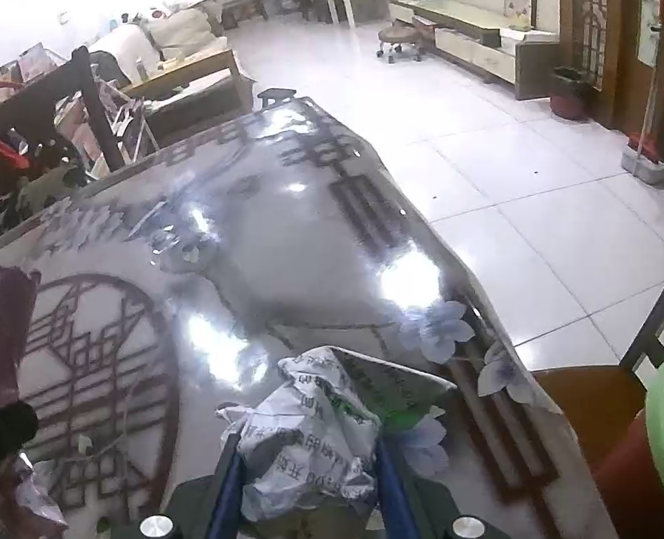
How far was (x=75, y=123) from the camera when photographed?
1255 mm

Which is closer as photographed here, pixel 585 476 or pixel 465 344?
pixel 585 476

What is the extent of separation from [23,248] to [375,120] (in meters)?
2.019

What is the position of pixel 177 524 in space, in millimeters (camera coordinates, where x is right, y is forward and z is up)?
(-31, 69, -50)

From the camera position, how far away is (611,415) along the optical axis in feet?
1.694

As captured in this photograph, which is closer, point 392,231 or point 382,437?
point 382,437

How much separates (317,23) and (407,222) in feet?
17.031

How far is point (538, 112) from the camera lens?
2.151 meters

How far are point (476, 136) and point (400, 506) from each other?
2181 mm

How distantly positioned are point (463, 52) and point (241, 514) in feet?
10.469

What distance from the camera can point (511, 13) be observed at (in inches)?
94.58

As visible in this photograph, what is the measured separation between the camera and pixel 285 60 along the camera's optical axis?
3444 millimetres

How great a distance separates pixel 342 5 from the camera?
4086 millimetres

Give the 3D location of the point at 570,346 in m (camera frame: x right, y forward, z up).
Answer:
(0.706, 1.093, -0.197)

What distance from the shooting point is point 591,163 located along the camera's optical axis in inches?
68.41

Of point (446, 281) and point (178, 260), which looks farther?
point (178, 260)

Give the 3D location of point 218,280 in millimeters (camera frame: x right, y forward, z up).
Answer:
(-104, 382, -9)

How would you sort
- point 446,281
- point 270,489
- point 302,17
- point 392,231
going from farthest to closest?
point 302,17
point 392,231
point 446,281
point 270,489

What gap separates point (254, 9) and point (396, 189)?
612.2cm

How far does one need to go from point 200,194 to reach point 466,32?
110.51 inches

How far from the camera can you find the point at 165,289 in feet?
1.276

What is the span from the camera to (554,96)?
6.766ft

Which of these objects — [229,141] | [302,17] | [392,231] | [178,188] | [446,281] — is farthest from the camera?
[302,17]
